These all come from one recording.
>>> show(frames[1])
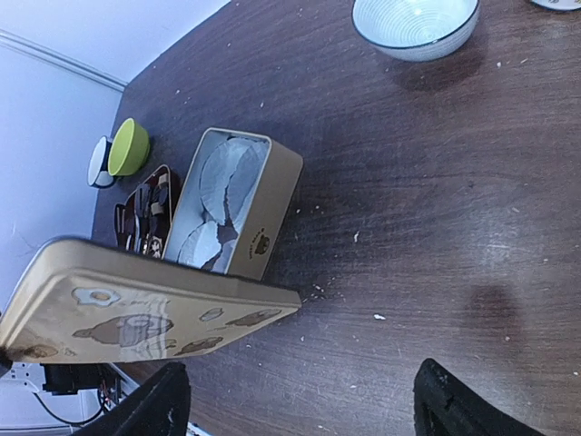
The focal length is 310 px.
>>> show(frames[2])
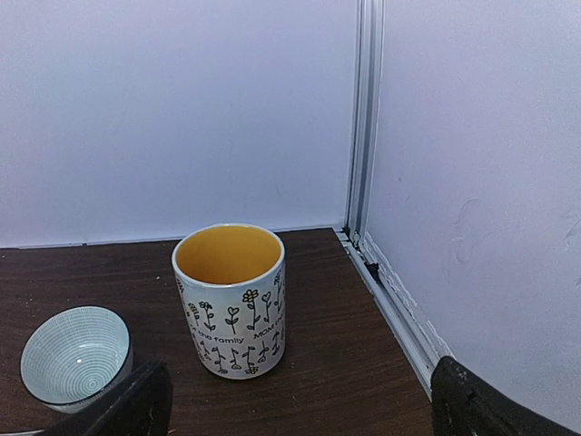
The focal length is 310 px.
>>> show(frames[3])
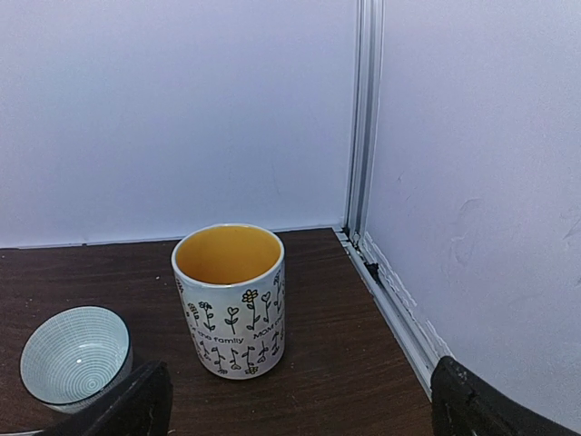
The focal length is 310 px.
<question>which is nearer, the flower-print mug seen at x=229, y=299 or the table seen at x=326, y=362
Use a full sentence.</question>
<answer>When the flower-print mug seen at x=229, y=299 and the table seen at x=326, y=362 are compared by distance to the camera, the closer is the flower-print mug.</answer>
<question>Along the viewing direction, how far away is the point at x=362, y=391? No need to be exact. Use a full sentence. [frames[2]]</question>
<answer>The distance between the lens and the point at x=362, y=391 is 24 cm.</answer>
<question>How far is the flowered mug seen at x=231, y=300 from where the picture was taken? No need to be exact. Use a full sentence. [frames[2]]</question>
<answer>The flowered mug seen at x=231, y=300 lies at roughly 20 cm from the camera.</answer>
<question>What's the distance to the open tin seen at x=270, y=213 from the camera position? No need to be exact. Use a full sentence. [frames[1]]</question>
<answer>In camera coordinates, the open tin seen at x=270, y=213 has a depth of 29 cm.</answer>
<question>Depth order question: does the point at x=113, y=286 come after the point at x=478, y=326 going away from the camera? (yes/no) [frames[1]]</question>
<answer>No</answer>
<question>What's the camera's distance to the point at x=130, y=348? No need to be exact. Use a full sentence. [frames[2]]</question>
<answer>In camera coordinates, the point at x=130, y=348 has a depth of 21 cm.</answer>
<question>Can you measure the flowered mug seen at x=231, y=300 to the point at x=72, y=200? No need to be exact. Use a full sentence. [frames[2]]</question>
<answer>The straight-line distance between the flowered mug seen at x=231, y=300 and the point at x=72, y=200 is 42 cm.</answer>
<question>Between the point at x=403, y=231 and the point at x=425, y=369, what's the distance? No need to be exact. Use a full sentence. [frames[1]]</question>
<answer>Measured point to point, the point at x=403, y=231 and the point at x=425, y=369 are 16 cm apart.</answer>
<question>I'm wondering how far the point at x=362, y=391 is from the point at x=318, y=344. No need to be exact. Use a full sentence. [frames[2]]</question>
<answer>The distance from the point at x=318, y=344 to the point at x=362, y=391 is 7 cm.</answer>
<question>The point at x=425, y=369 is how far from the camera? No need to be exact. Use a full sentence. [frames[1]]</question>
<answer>The image puts the point at x=425, y=369 at a depth of 8 cm.</answer>
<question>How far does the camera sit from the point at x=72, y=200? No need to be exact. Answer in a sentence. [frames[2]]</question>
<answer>The distance from the camera to the point at x=72, y=200 comes out to 43 cm.</answer>
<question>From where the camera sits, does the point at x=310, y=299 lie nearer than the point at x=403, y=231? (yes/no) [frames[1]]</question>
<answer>No</answer>
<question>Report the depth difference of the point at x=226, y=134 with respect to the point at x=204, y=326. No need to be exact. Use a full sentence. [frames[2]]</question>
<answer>Relative to the point at x=204, y=326, the point at x=226, y=134 is further back by 23 cm.</answer>
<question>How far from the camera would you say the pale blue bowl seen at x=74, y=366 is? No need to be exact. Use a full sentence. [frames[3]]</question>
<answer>In camera coordinates, the pale blue bowl seen at x=74, y=366 has a depth of 22 cm.</answer>
